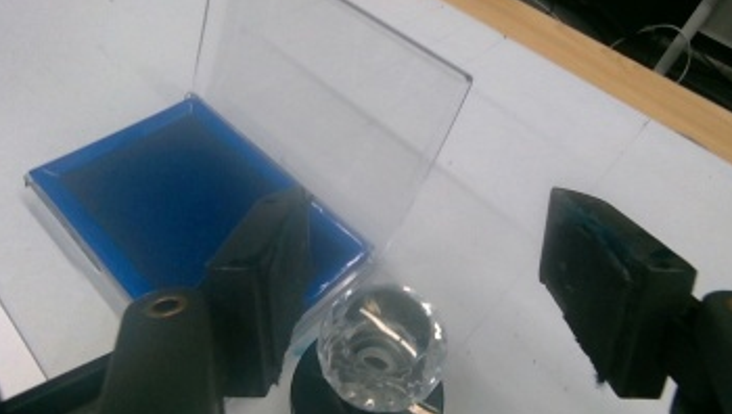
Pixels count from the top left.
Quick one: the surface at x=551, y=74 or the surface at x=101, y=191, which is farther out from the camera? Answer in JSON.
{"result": "surface at x=551, y=74"}

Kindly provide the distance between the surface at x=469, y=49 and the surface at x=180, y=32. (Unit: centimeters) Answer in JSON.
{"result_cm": 19.8}

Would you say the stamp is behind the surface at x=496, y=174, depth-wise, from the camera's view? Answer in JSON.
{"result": false}

